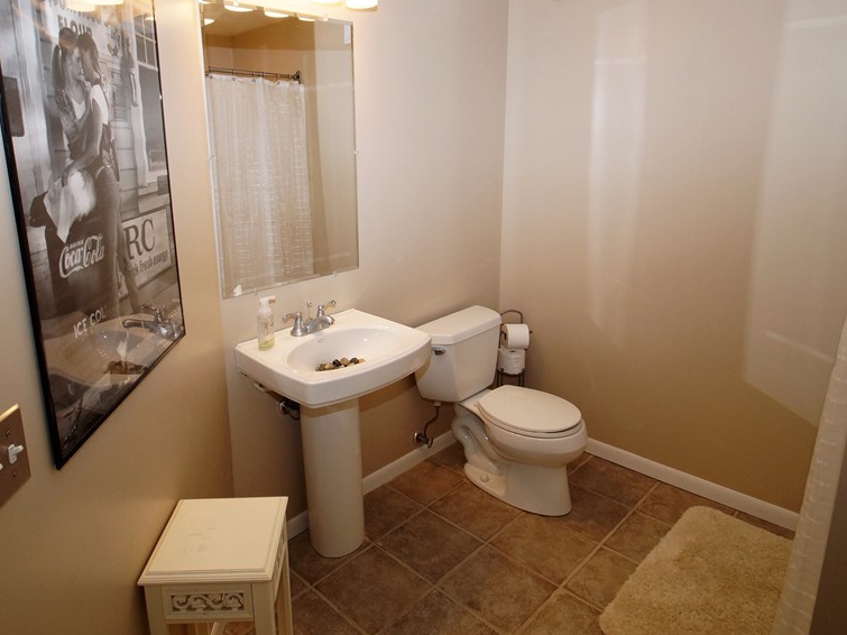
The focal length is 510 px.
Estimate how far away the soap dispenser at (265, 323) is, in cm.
167.1
